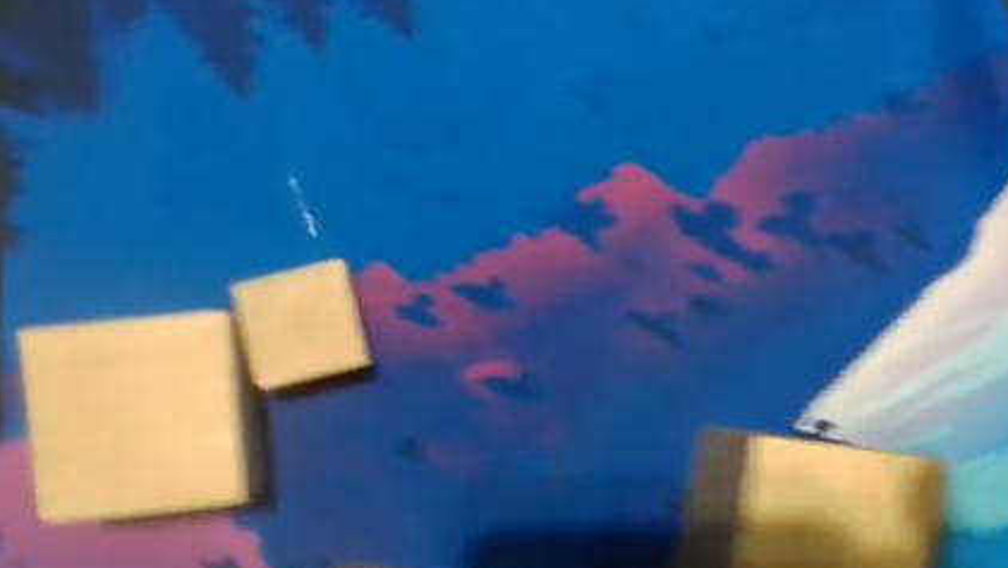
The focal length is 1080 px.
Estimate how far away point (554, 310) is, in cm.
31.1
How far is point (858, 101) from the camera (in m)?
0.309
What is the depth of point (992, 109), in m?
0.310
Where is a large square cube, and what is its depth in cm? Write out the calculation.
Position in the image: (140, 401)
Edge pixels: (30, 427), (254, 406)
Apparent size = sqrt((254 - 30)**2 + (427 - 406)**2) = 225 px
Actual size ~ 5.4 cm
Distance from the camera = focal length * actual size / apparent size = 1080 * 5.4 / 225 = 25.9 cm
